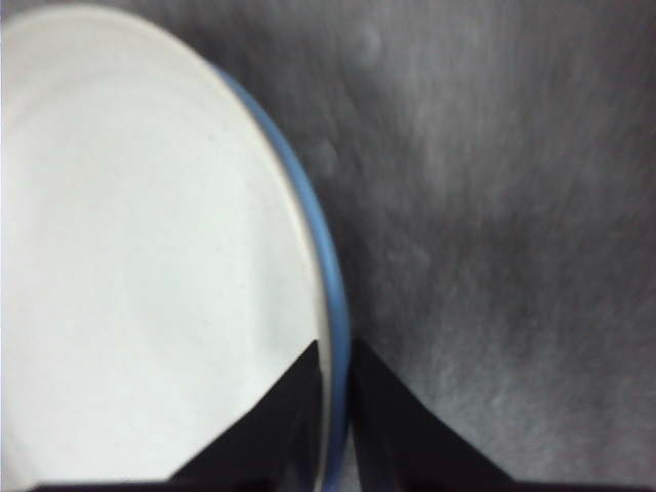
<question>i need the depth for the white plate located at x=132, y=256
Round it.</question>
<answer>7 inches</answer>
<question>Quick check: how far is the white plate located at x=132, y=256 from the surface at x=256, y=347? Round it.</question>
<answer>2 inches</answer>
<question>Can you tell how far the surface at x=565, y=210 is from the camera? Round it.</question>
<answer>6 inches</answer>
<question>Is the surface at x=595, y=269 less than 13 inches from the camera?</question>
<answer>yes</answer>
